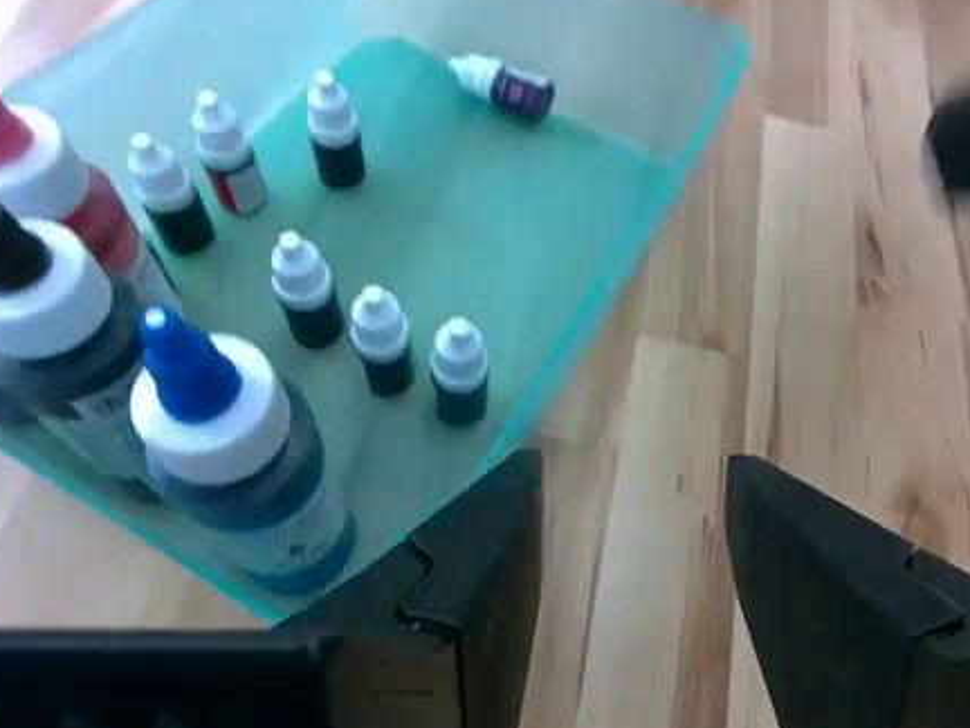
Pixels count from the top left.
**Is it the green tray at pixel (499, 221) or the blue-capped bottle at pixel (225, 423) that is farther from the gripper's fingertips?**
the green tray

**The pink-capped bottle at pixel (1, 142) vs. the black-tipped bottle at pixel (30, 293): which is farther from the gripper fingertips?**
the pink-capped bottle

